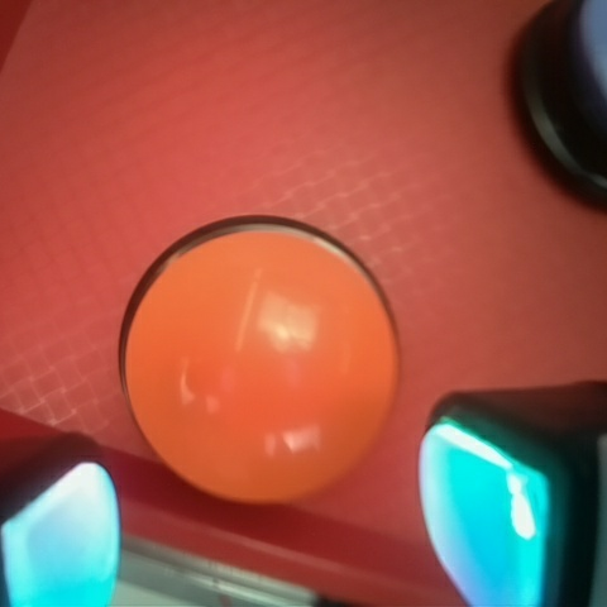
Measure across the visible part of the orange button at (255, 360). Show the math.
Actual size ≈ 6.9 cm
Endpoints: (128, 397), (391, 322)
Size in pixels = sqrt((391 - 128)^2 + (397 - 322)^2) = 273 px
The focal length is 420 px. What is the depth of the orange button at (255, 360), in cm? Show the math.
Distance from the camera = focal length * actual size / size in pixels = 420 * 6.9 / 273 = 10.6 cm
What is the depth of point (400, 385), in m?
0.142
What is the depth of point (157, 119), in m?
0.141
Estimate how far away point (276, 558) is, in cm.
12.4
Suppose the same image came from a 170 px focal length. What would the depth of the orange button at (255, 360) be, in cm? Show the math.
Distance from the camera = focal length * actual size / size in pixels = 170 * 6.9 / 273 = 4.3 cm
